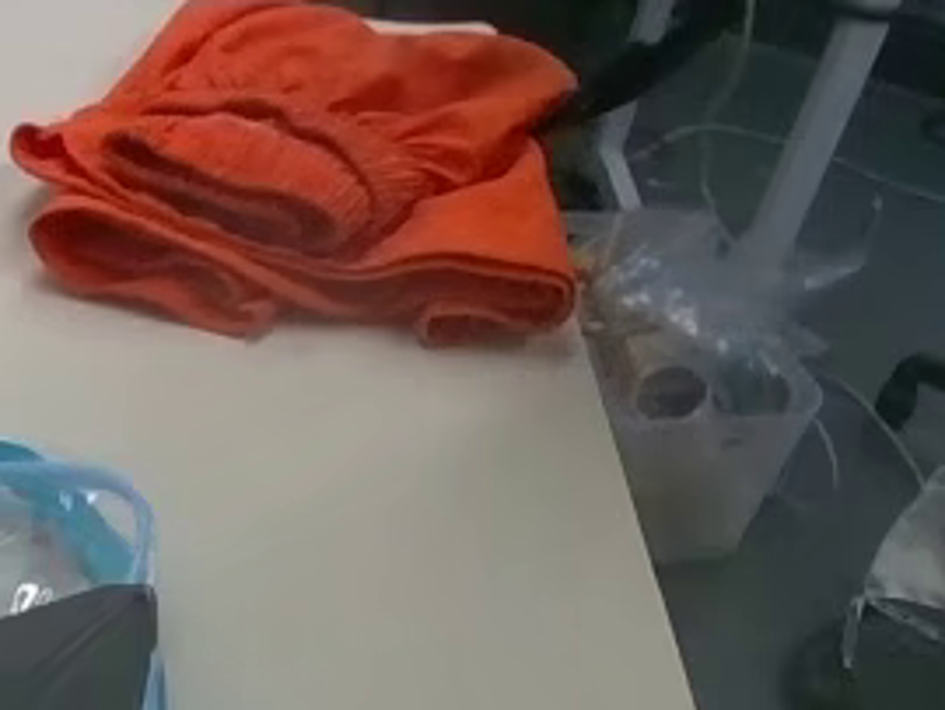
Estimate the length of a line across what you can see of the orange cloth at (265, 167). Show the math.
Real size ≈ 18.1 cm
Endpoints: (15, 158), (543, 177)
Size in pixels = √((543 - 15)² + (177 - 158)²) = 528 px
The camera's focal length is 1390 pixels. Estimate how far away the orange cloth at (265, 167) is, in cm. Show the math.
Distance from the camera = focal length · real size / size in pixels = 1390 · 18.1 / 528 = 47.6 cm
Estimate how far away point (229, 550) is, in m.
0.350
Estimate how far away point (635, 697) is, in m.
0.342
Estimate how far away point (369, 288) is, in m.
0.450
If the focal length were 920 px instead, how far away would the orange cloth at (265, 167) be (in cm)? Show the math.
Distance from the camera = focal length · real size / size in pixels = 920 · 18.1 / 528 = 31.5 cm
